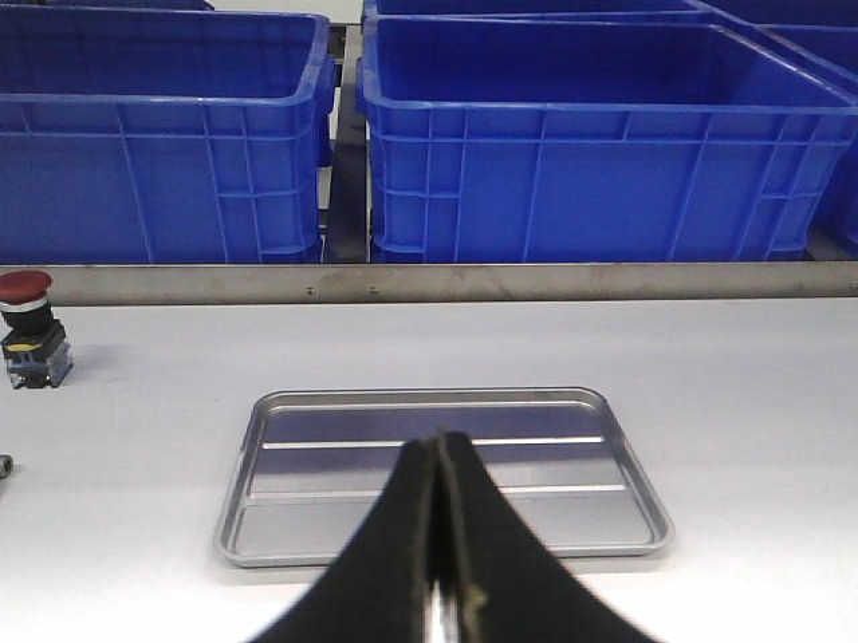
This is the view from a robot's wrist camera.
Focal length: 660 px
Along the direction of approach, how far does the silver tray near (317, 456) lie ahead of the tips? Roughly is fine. 0.25 m
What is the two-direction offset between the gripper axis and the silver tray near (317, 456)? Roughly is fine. 0.07 m left; 0.16 m down
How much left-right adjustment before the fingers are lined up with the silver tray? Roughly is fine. 0.07 m left
